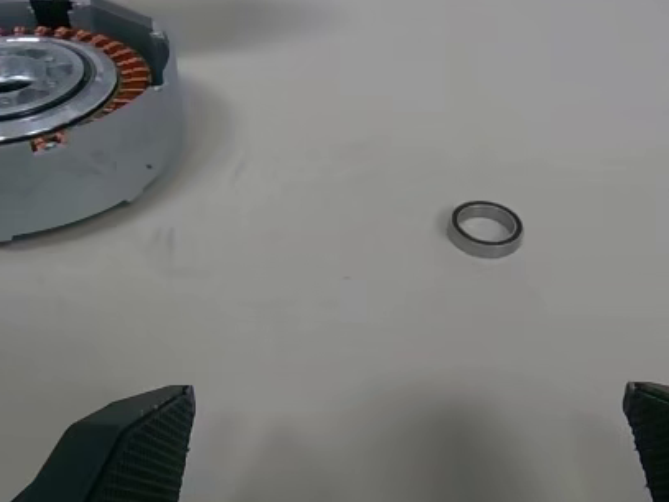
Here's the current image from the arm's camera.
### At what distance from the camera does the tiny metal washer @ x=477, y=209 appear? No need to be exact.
Approx. 7 in

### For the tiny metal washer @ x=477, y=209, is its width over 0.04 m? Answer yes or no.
No

